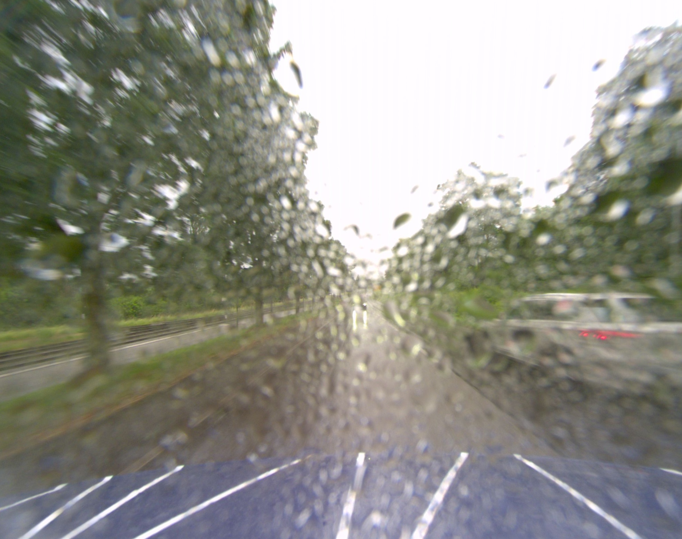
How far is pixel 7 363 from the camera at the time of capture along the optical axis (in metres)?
16.9

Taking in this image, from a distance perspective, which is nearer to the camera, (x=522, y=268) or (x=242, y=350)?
(x=242, y=350)

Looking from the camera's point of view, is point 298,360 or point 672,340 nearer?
point 672,340

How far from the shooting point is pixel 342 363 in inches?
301

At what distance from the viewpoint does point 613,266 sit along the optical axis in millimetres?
16738

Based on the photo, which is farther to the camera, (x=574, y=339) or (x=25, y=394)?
(x=25, y=394)

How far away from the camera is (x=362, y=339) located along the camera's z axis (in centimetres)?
1173

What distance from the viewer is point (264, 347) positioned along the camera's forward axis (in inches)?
394

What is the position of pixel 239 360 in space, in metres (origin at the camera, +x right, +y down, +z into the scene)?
(-2.69, 2.44, 8.14)

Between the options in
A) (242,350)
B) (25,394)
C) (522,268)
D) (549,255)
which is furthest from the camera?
(522,268)

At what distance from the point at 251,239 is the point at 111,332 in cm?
2000

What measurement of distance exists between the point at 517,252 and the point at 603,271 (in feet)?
22.0

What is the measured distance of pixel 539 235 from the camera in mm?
20106

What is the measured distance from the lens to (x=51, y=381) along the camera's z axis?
12.5 meters

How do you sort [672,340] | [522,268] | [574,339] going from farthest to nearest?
[522,268], [574,339], [672,340]

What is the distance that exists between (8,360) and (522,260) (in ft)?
111

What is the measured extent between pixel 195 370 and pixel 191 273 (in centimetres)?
400

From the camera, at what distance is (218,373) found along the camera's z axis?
6.68 meters

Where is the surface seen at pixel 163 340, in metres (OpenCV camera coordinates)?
(-11.99, 4.91, 21.24)

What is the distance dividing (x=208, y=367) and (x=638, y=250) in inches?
872

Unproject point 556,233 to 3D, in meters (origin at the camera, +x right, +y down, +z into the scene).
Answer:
(13.96, -2.28, 18.93)

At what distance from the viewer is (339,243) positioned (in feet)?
204

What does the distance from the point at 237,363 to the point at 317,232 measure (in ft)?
59.0
